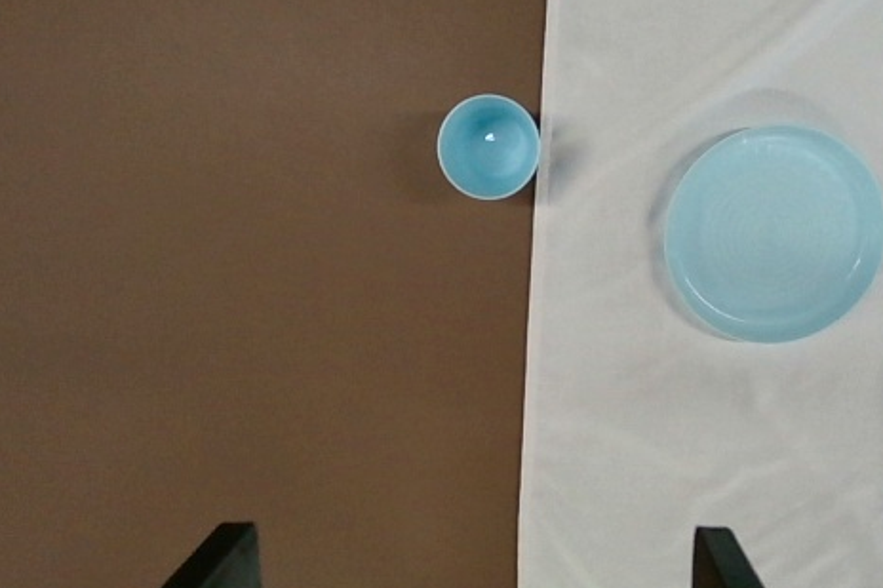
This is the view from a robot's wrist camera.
Q: How far away does the cup at <488, 145> sit from the point where this was shot, in meters?
A: 0.599 m
Q: Looking at the plate at <775, 231>, how wide is it, in meters?
A: 0.187 m
Q: Looking at this photo, what's the depth of the plate at <775, 231>, in meters?
A: 0.625 m
